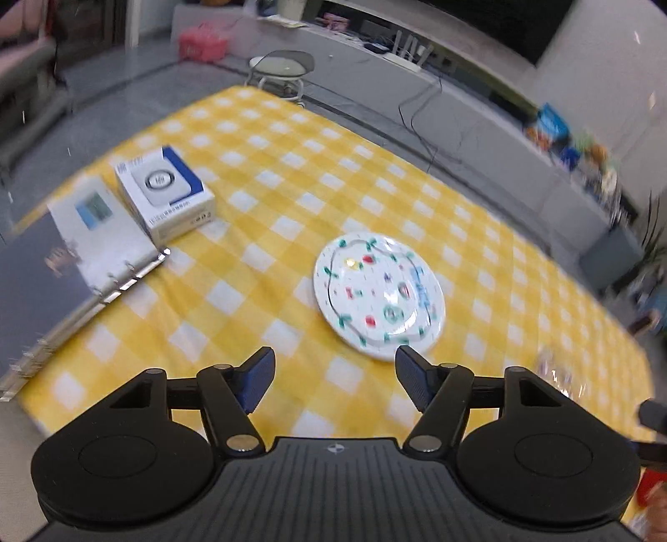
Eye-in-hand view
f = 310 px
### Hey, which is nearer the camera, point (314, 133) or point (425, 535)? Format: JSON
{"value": "point (425, 535)"}

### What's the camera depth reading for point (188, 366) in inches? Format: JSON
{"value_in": 8.9}

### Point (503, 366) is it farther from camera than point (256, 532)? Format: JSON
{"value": true}

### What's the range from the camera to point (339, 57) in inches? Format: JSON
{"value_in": 53.5}

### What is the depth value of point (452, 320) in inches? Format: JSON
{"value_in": 13.4}

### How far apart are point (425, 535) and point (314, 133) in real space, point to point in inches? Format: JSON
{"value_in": 20.3}

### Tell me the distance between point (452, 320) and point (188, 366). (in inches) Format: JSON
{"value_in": 11.1}

